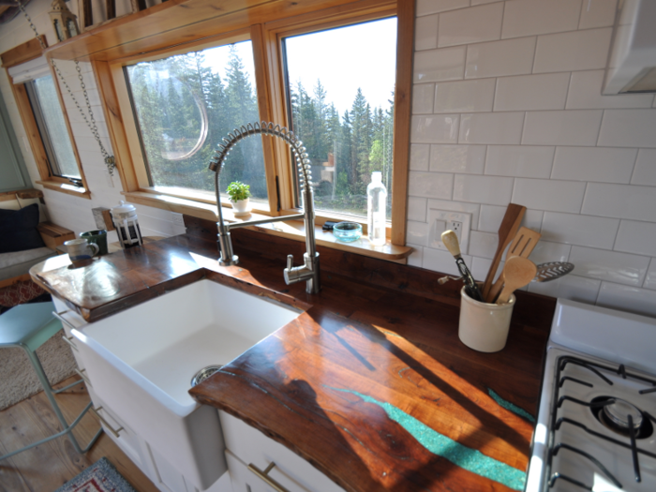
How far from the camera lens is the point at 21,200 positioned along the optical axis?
3404 millimetres

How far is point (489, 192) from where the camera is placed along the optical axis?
938mm

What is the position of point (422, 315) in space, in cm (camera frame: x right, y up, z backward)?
(28, -21, -103)

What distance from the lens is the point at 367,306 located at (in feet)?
3.55

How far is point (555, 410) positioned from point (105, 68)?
2553 mm

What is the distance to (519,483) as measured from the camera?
54cm

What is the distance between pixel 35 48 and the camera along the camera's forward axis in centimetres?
242

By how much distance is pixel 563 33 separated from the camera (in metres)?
0.75

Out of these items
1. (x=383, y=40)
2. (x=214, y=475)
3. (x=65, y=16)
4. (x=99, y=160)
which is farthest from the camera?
(x=99, y=160)

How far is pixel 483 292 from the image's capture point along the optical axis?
92 cm

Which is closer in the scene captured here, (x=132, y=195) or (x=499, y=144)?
(x=499, y=144)

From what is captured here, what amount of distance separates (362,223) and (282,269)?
36cm

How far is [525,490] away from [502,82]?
2.79 feet

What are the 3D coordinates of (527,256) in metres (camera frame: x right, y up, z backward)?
(0.48, -0.02, -0.83)

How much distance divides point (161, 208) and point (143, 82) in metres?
0.73

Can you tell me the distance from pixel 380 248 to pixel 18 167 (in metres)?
4.10

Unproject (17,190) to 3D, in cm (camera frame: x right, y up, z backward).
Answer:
(-311, 55, -344)

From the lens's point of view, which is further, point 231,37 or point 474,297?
point 231,37

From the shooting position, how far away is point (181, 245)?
5.51 ft

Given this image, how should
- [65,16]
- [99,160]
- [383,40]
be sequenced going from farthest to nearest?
[99,160] → [65,16] → [383,40]

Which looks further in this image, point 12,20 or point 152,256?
point 12,20

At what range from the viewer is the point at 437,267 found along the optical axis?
1.09 meters

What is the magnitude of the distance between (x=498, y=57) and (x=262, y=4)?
736 mm
